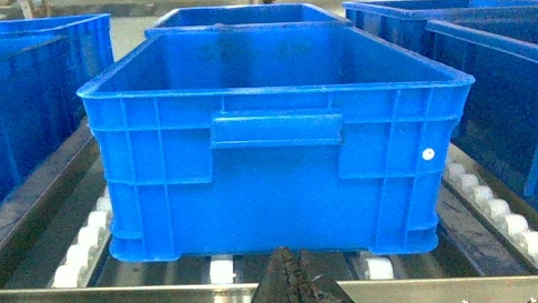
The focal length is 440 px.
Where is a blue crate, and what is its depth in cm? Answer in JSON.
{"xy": [264, 138], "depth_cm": 35.5}
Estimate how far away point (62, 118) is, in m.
0.757
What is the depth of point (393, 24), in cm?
84.2
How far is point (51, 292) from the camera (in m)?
0.367
